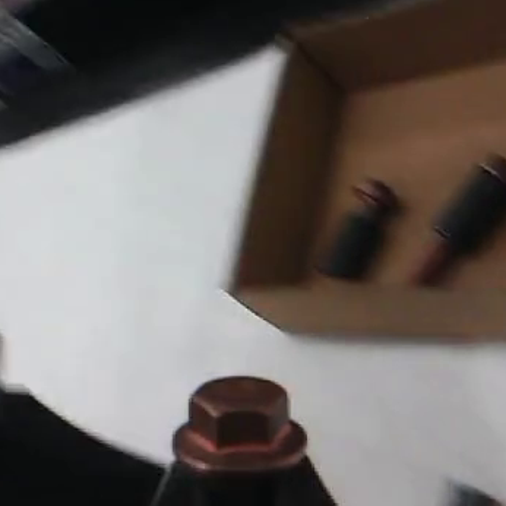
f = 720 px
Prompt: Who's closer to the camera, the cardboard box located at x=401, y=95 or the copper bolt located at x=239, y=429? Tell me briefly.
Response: The copper bolt, I think.

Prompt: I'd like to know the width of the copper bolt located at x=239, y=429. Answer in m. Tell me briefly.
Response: About 0.016 metres across.

